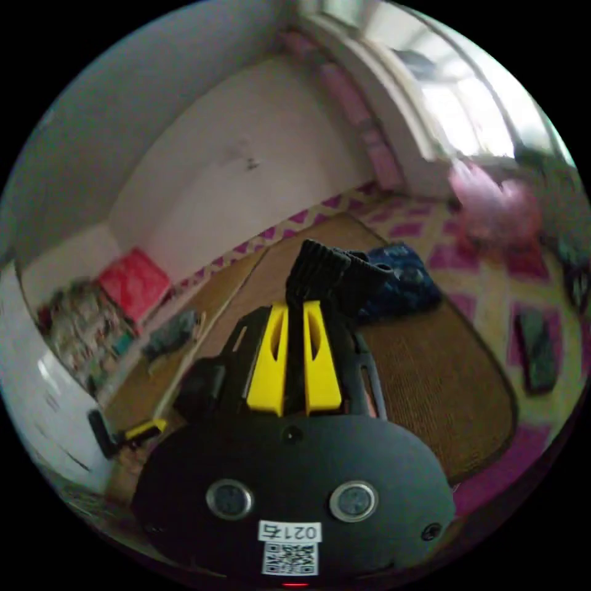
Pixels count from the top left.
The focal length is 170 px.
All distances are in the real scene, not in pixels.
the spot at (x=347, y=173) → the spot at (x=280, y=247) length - 115.9 centimetres.
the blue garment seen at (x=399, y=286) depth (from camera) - 46.8 centimetres.
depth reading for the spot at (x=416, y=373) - 30.6 centimetres.
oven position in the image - Not in view.
